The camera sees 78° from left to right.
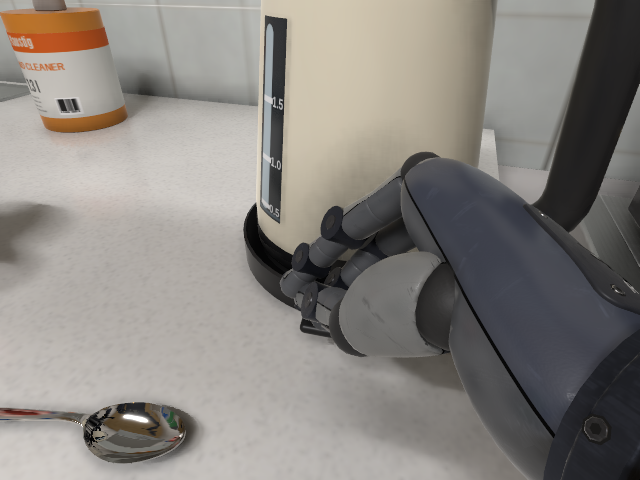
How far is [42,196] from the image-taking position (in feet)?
1.244

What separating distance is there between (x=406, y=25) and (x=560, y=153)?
9.1cm

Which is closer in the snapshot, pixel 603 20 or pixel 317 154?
pixel 603 20

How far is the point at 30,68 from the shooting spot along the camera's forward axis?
48.7 centimetres

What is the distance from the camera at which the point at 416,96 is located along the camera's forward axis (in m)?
0.187

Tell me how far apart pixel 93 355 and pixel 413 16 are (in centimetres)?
24.0

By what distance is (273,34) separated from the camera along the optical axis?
0.198m

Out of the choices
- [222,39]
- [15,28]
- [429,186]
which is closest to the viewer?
[429,186]

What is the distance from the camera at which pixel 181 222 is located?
34.0 cm

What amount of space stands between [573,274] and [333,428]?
0.141m

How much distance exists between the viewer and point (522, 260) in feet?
0.276

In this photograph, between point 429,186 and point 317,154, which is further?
point 317,154

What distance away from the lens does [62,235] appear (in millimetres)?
323

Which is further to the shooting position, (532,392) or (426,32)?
(426,32)

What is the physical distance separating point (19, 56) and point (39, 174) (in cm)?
18.4

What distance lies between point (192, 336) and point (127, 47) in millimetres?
621

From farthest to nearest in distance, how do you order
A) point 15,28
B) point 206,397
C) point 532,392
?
point 15,28, point 206,397, point 532,392

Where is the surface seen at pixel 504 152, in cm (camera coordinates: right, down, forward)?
(26.2, -12.4, 55.6)

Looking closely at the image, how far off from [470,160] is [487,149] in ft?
0.960

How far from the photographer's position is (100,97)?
527mm

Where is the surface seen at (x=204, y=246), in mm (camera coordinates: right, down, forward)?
(-91, 5, 310)

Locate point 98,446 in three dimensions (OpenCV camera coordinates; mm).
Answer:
(-97, 91, 172)

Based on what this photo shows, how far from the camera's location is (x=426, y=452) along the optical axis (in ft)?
0.580
